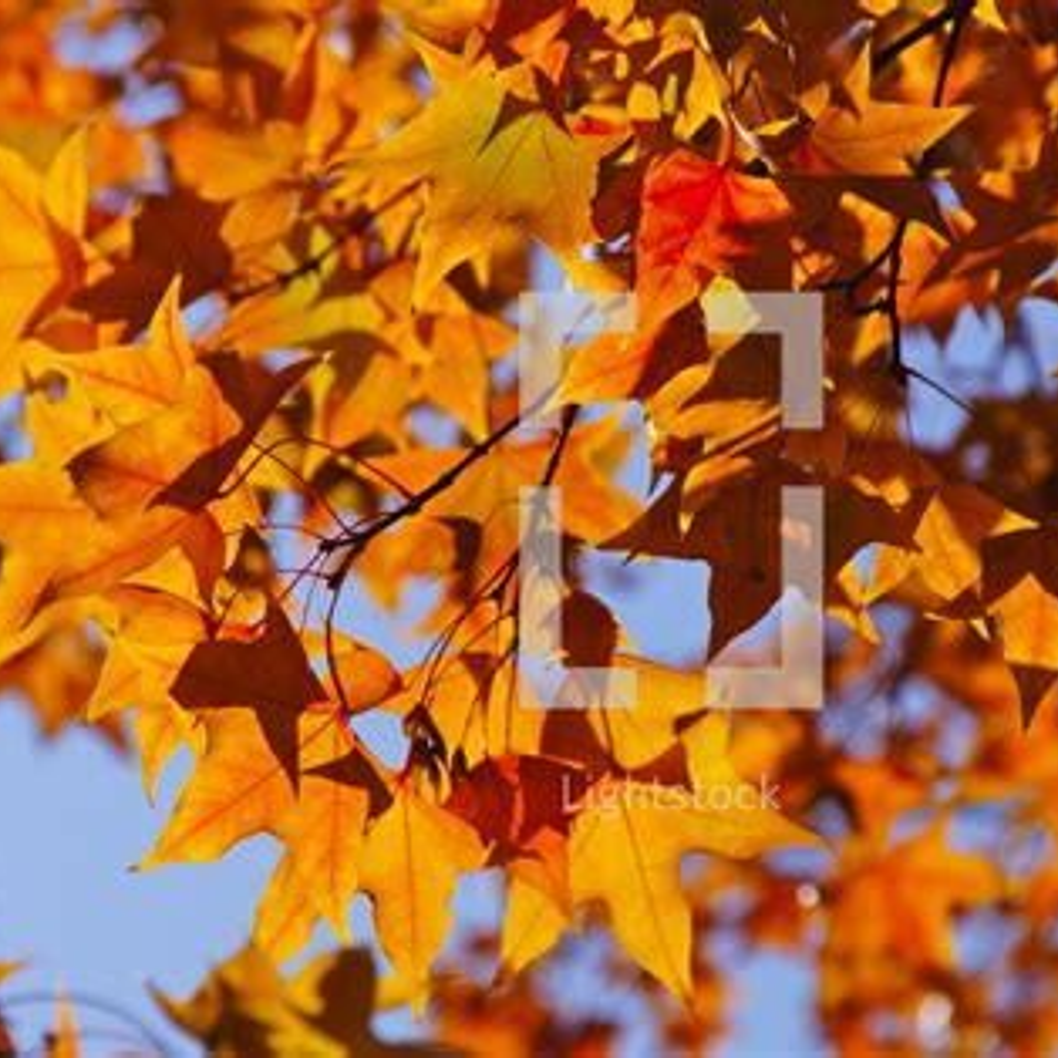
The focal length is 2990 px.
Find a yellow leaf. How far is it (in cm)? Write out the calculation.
Pixel: (416, 884)
Edges: (416, 1012), (419, 796)
Size in pixels = √((419 - 416)² + (1012 - 796)²) = 216 px
True size ≈ 8.5 cm
Distance from the camera = focal length · true size / size in pixels = 2990 · 8.5 / 216 = 117.7 cm
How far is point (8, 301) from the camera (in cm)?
143.3
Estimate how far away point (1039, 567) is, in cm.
120.9
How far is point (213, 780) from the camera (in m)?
1.164
